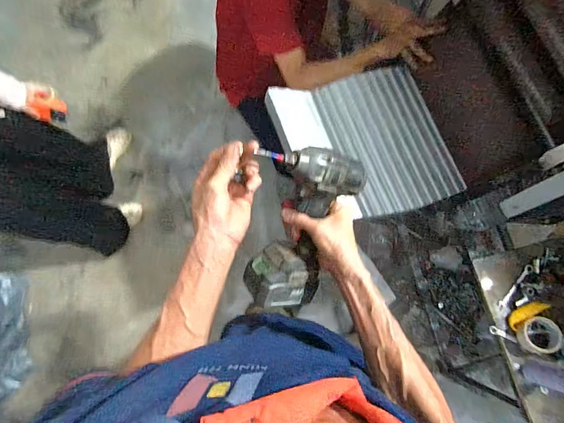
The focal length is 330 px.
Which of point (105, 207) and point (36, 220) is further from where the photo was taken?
point (105, 207)

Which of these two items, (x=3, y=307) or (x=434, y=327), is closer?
(x=434, y=327)

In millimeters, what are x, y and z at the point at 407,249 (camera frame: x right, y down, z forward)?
(560, 169, 1453)

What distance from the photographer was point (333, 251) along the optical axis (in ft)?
1.53

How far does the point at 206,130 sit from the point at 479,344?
1637 mm

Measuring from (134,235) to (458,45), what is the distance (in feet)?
4.96

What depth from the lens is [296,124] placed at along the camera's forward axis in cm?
77.7

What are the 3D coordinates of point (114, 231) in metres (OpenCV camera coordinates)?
(-0.786, 0.094, 1.618)

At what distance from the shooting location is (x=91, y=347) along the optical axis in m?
1.61

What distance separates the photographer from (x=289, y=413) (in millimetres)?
221

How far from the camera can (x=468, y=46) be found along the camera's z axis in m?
0.77

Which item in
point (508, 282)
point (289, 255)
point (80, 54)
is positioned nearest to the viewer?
point (289, 255)

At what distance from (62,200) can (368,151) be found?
4.093ft

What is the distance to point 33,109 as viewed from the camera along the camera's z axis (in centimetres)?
102.5

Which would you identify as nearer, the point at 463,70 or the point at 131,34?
the point at 463,70

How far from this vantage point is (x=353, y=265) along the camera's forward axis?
46.7cm

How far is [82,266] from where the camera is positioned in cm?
159.6

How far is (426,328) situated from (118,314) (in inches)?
56.05

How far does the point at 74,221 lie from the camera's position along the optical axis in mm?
1517

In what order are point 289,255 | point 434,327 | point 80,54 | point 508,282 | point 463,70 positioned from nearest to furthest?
point 289,255 < point 463,70 < point 508,282 < point 434,327 < point 80,54

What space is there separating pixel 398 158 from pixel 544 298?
55.9 centimetres

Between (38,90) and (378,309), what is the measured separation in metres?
1.15

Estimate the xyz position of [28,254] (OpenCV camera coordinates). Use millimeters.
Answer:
(-1142, 196, 1570)
